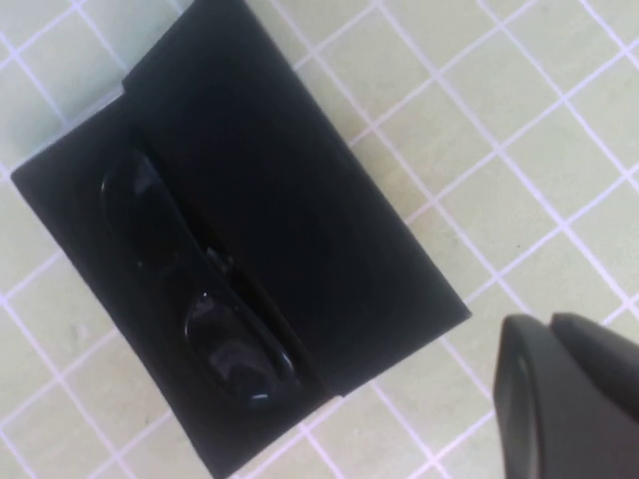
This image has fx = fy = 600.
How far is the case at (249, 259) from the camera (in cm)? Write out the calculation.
Physical size ≈ 16.0 cm
Edges: (126, 77), (342, 395)
Size in the image = √((342 - 126)² + (395 - 77)²) = 384 px
Distance from the camera = focal length × physical size / size in the image = 600 × 16.0 / 384 = 25.0 cm
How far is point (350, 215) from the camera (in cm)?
23.9
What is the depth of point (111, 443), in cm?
29.4
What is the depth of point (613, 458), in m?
0.061
